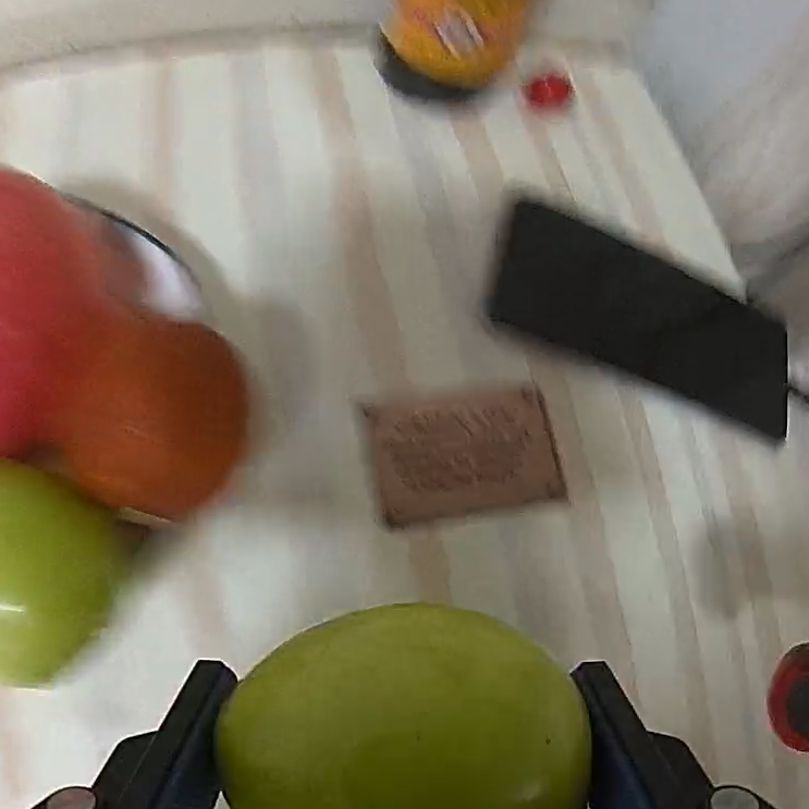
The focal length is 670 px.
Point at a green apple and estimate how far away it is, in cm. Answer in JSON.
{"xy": [407, 764], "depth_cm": 7.9}
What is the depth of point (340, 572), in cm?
22.7
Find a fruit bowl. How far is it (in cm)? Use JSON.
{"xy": [166, 269], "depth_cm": 20.8}
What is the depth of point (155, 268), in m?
0.209
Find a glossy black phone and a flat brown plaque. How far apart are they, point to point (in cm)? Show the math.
Glossy black phone: pixel (639, 329), depth ≈ 26.7 cm
Flat brown plaque: pixel (465, 454), depth ≈ 24.6 cm
Gap across the image ≈ 9.6 cm
Depth gap = 26.7 − 24.6 = 2.1 cm
Straight-line distance = √(gap across the image² + depth gap²) = √(9.6² + 2.1²) = 9.8 cm
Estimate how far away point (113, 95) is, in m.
0.248
